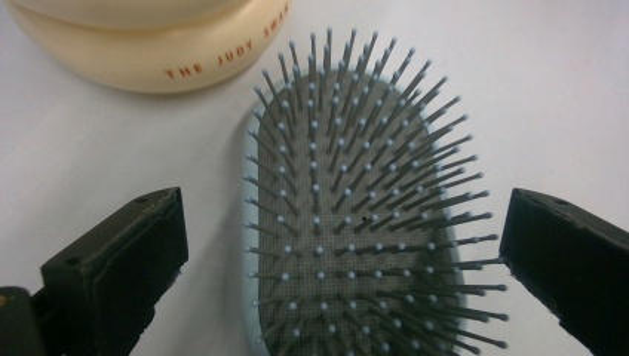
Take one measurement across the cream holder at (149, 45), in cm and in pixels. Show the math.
Physical size ≈ 7.5 cm
Opposite edges: (40, 46), (266, 46)
Size in pixels = 266 - 40 = 226 px
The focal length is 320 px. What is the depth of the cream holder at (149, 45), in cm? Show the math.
Distance from the camera = focal length · physical size / size in pixels = 320 · 7.5 / 226 = 10.6 cm
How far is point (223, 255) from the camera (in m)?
0.112
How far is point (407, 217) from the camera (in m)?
0.099
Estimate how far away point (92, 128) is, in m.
0.121
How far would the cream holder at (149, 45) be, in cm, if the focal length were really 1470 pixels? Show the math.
Distance from the camera = focal length · physical size / size in pixels = 1470 · 7.5 / 226 = 48.8 cm
